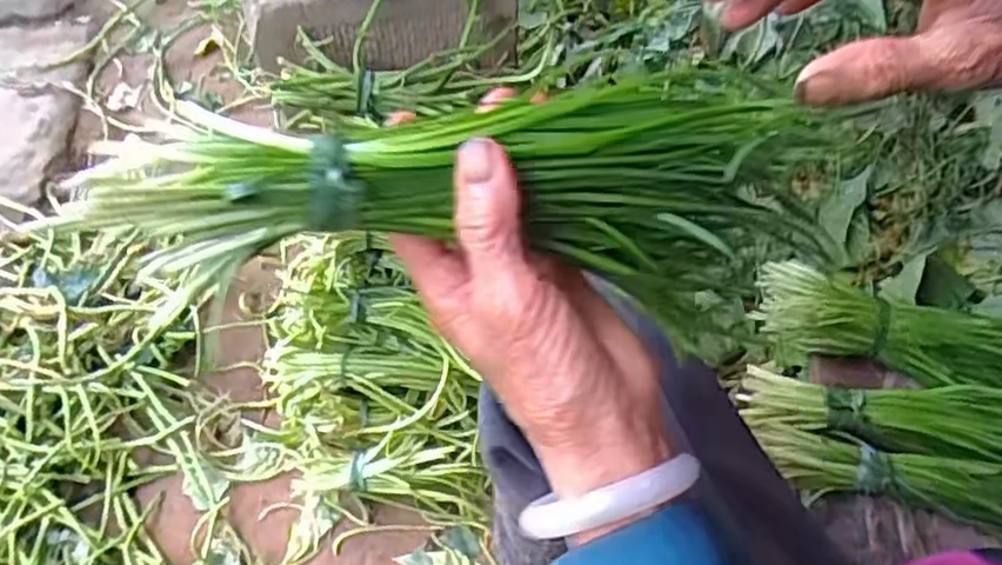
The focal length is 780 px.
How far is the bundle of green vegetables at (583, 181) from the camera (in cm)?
28.7
